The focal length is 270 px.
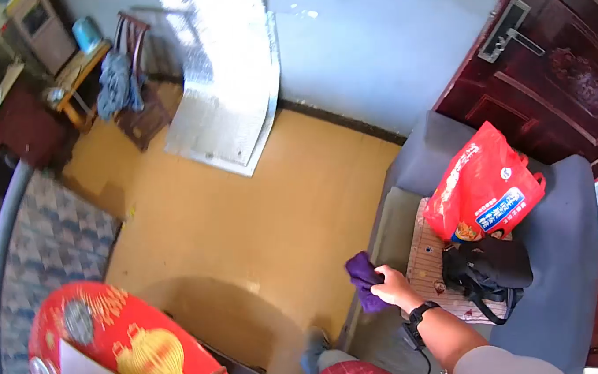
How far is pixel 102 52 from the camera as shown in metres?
1.139

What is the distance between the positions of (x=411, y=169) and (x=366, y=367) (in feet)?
2.244

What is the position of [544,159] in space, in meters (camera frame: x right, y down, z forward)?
(0.915, -0.110, 0.694)

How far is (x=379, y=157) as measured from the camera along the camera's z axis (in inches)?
51.65

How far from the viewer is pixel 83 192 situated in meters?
1.212

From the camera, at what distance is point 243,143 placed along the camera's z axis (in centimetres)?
135.6

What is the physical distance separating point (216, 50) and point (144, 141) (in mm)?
634

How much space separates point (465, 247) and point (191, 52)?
154.8cm

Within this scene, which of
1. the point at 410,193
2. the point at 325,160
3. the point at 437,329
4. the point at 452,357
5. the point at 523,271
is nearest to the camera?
the point at 452,357

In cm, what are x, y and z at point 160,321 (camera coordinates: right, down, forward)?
(-34.8, 32.7, 54.7)

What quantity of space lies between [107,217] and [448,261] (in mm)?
1468

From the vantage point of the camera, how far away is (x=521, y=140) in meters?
0.720

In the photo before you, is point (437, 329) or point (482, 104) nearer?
point (437, 329)

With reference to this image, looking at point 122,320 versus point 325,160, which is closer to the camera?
point 122,320

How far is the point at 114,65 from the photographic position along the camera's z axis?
3.247ft

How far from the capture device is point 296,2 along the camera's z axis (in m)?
0.856

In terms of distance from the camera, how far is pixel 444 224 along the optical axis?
0.787 metres

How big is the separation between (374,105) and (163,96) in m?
1.216

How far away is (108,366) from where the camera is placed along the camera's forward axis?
18.31 inches

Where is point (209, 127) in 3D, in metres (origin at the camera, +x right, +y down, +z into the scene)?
(-0.484, -0.317, 1.384)

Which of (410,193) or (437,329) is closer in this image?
(437,329)

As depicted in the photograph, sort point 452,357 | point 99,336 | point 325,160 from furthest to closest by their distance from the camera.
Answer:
point 325,160 → point 99,336 → point 452,357

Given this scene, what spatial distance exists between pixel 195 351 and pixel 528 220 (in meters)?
1.142
